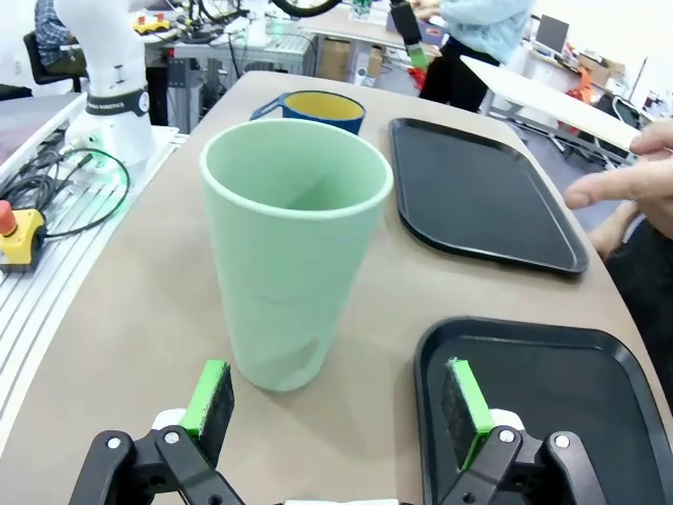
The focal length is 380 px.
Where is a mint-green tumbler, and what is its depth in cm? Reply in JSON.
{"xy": [296, 263], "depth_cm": 15.7}
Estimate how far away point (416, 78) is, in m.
4.014
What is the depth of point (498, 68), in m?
1.427
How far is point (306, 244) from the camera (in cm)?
14.9
